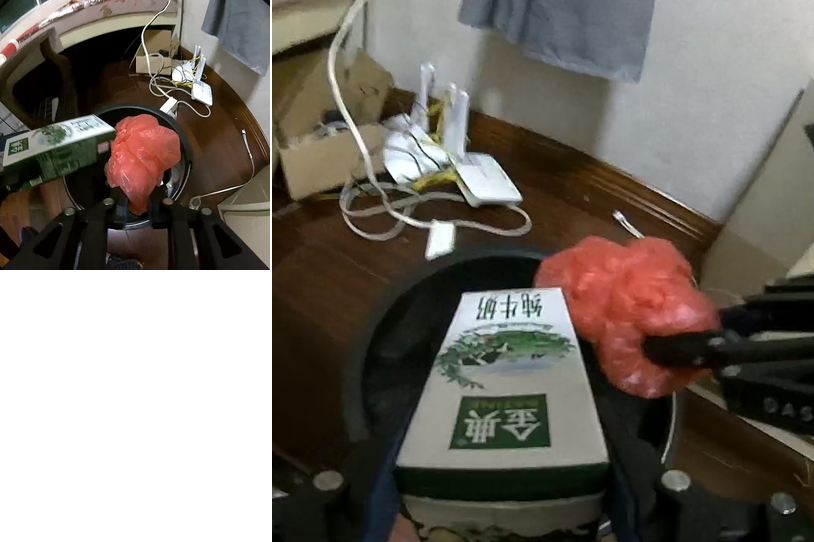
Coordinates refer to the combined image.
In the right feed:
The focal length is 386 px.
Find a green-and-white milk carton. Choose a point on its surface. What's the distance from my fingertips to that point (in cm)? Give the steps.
Where the fingertips would meet: pixel (498, 410), depth ≈ 13.1 cm
Green-and-white milk carton: pixel (505, 390), depth ≈ 11.3 cm
Ahead = object depth - fingertip depth = 11.3 - 13.1 = -1.8 cm
Right of the fingertips ≈ 0.2 cm
Down from the fingertips ≈ -1.1 cm
Straight-line distance = √(ahead² + right² + down²) = √((-1.8)² + 0.2² + (-1.1)²) = 2.1 cm
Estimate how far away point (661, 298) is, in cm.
17.5
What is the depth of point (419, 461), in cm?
8.7
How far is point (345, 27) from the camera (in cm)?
35.9
